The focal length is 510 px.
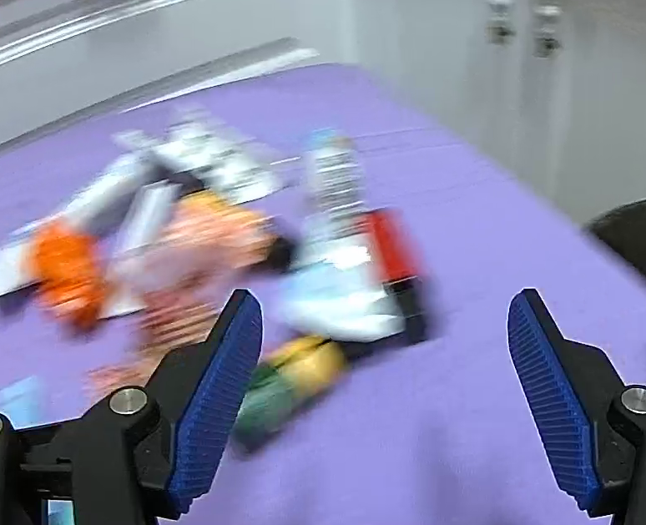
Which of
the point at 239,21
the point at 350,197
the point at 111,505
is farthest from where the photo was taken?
the point at 239,21

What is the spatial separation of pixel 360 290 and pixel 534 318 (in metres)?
0.118

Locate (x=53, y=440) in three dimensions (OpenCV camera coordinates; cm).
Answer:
(-4.9, 3.3, 8.0)

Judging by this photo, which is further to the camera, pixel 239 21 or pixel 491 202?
pixel 239 21

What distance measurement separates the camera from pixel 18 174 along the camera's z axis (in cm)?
37.0

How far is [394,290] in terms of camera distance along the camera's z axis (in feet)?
0.720

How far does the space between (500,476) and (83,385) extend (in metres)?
0.184

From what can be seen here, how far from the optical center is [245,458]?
193mm

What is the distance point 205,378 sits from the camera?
9.2 cm

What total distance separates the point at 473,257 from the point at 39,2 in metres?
0.673

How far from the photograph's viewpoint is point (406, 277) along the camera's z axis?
22.3 cm

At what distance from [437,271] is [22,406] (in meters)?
0.218

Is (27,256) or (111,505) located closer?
(111,505)

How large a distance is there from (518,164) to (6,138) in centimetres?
79.0

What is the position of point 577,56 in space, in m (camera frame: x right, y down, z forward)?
(0.320, -0.254, 0.556)

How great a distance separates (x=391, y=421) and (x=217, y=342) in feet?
0.384

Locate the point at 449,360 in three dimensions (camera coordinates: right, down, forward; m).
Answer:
(0.053, 0.043, 0.214)

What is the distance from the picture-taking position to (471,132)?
788 millimetres

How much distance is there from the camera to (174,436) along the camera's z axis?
0.259 feet

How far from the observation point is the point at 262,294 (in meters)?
0.254

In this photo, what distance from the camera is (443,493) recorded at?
17.3 cm

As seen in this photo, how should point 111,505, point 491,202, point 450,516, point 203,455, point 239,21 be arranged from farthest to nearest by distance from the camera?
1. point 239,21
2. point 491,202
3. point 450,516
4. point 203,455
5. point 111,505
